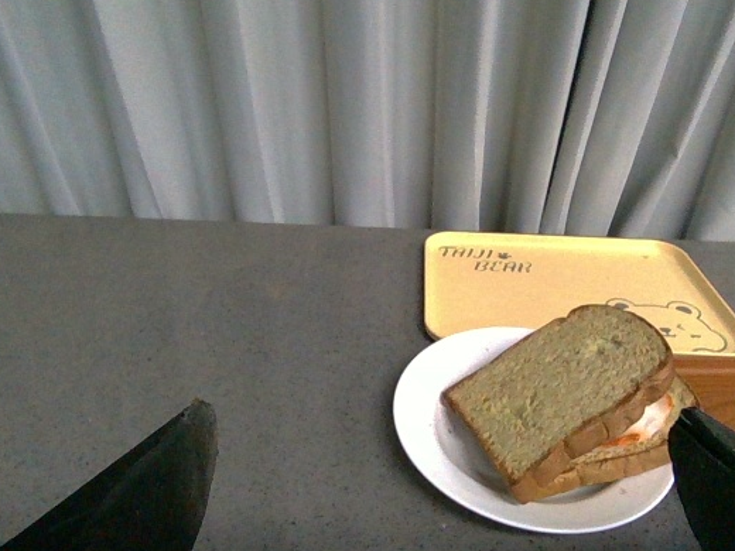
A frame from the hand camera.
Query: Tell me which of the top slice seen at (557, 379) and pixel (407, 215) sits nearer to the lens.
Result: The top slice seen at (557, 379)
Query: Range to the plate seen at (503, 506)? In cm, please.
Result: 33.4 cm
Query: What's the camera's distance to pixel (120, 9)? In cm, please.
Result: 62.8 cm
